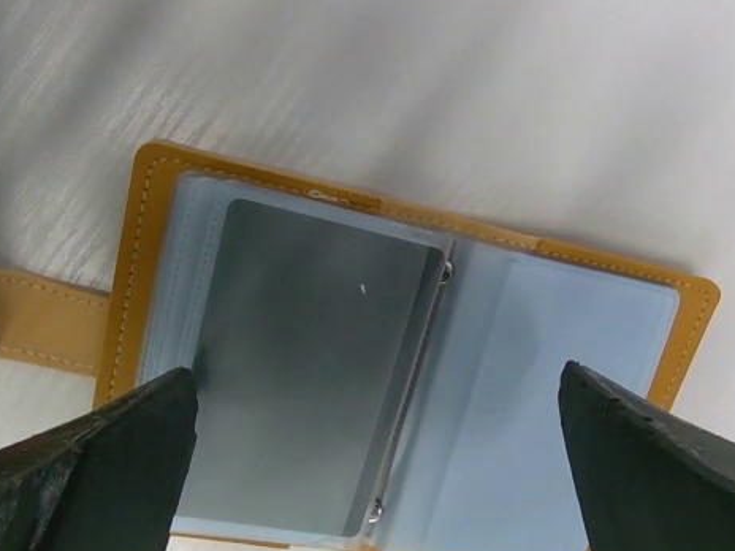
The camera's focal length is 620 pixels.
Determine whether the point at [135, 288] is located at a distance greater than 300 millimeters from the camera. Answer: no
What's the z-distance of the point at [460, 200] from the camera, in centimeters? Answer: roughly 16.1 centimeters
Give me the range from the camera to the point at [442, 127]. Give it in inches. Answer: roughly 6.1 inches
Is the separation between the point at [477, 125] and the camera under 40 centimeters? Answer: yes
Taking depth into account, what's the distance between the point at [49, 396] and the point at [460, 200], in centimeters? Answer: roughly 11.5 centimeters
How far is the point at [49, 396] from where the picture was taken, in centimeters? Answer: roughly 15.8 centimeters
